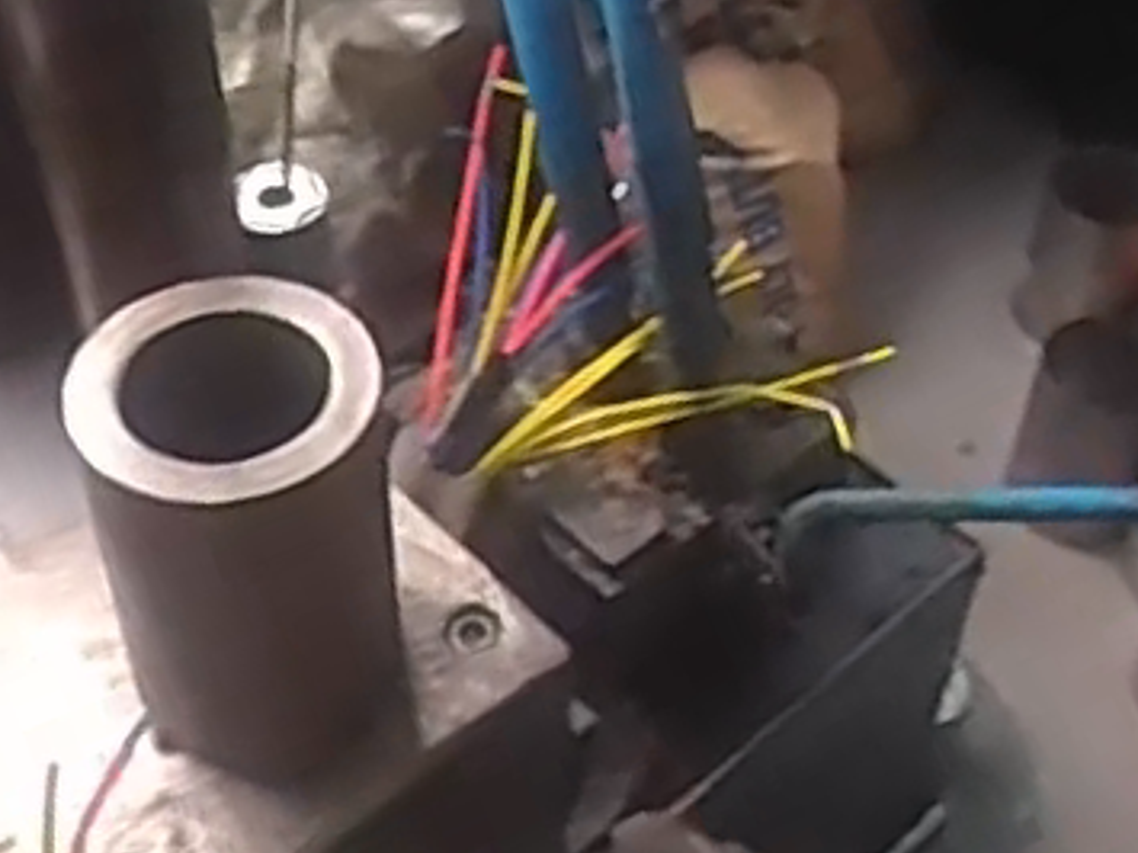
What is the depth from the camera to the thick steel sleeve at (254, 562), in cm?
55.2
